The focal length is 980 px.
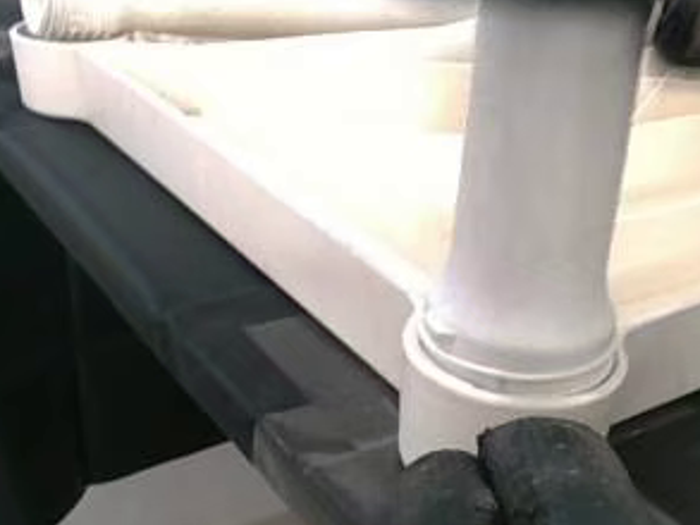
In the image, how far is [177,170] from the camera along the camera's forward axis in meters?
0.371

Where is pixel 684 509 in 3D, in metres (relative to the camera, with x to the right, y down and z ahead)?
(0.085, 0.063, 0.237)

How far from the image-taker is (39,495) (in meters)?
0.939

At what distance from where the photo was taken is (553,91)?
7.47 inches

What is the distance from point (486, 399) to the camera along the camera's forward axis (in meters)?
0.198

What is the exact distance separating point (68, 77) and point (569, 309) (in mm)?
303

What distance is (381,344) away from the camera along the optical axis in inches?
10.53

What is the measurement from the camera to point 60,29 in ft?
1.404

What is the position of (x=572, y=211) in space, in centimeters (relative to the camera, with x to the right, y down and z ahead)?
(4.5, -1.0, 19.4)

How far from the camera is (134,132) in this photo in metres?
0.399

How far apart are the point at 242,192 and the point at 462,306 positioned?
5.38 inches

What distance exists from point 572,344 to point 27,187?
292mm

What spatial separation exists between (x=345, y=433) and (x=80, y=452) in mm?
771

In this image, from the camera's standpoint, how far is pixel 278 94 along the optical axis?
417 millimetres

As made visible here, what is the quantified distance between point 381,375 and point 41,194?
0.196 m

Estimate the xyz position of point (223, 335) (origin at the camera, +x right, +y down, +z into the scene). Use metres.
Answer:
(-0.038, 0.023, 0.300)

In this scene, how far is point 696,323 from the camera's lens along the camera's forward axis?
10.11 inches
